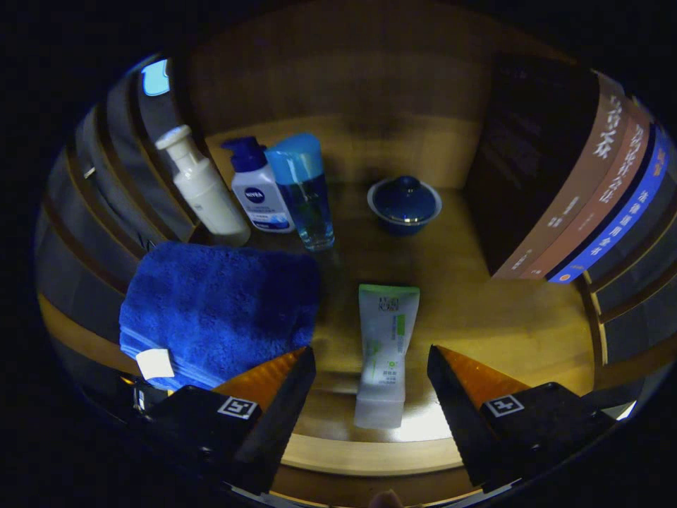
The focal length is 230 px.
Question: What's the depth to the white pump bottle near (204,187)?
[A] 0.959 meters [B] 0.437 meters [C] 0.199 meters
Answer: C

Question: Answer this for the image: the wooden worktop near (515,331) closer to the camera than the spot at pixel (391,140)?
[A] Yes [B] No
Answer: A

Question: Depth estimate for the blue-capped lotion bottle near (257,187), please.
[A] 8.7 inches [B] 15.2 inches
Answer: A

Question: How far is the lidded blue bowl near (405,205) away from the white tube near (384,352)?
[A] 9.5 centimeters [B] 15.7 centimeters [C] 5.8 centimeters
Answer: B

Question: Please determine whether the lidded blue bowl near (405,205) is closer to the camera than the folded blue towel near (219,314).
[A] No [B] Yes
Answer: A

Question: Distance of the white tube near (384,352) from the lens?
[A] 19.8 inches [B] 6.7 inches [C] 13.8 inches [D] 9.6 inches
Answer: B

